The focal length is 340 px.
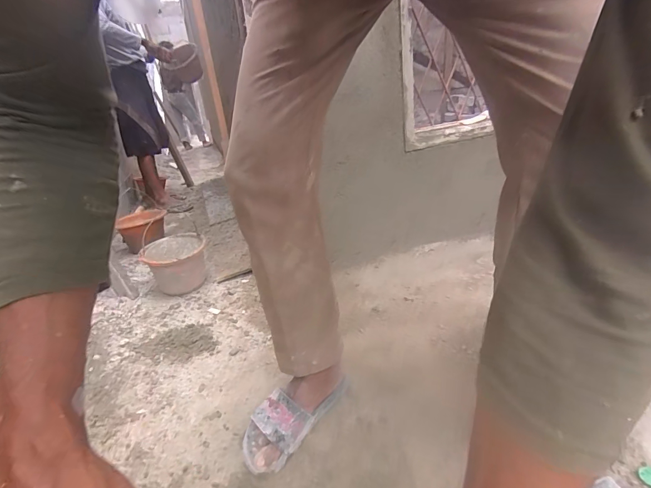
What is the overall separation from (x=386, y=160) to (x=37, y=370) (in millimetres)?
1126

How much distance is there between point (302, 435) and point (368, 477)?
0.13 metres

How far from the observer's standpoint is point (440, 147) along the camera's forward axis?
1.24 meters

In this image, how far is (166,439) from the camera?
693mm

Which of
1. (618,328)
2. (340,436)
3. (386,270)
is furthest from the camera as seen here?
(386,270)

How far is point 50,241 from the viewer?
229mm

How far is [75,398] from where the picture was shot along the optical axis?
0.21 m

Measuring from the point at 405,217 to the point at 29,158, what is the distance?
119.4cm

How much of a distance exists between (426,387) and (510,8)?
0.68m

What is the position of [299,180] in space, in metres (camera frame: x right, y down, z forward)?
(-0.042, -0.100, 0.527)

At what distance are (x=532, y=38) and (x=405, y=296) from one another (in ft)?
2.63

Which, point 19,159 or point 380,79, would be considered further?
point 380,79

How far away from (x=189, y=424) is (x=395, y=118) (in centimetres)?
103.2

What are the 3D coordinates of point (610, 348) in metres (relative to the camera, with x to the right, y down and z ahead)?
(0.144, 0.053, 0.186)

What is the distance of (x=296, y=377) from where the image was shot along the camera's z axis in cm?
69.5

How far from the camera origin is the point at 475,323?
0.95 m

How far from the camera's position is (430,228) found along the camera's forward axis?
4.495 feet

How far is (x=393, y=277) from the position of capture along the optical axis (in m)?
1.21

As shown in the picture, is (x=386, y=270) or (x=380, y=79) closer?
(x=380, y=79)

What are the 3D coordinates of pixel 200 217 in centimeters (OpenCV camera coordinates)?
(-81.0, -17.4, 215.3)

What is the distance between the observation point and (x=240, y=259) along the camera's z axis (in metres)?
1.37

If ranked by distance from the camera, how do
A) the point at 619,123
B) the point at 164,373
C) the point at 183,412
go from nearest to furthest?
the point at 619,123, the point at 183,412, the point at 164,373

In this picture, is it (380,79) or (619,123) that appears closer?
(619,123)
